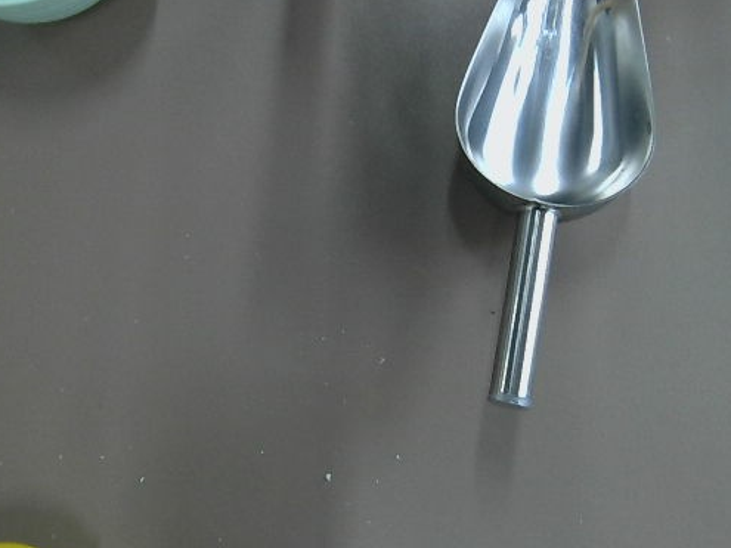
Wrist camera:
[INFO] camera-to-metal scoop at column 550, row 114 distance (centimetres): 36.1
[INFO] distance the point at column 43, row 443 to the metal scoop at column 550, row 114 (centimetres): 31.9
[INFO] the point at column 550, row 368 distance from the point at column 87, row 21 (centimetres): 33.0
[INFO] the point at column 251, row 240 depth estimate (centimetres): 37.4
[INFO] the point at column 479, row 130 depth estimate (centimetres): 34.7
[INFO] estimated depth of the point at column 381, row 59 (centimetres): 39.1
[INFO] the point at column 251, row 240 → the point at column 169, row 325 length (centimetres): 6.5
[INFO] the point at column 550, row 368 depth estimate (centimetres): 36.0
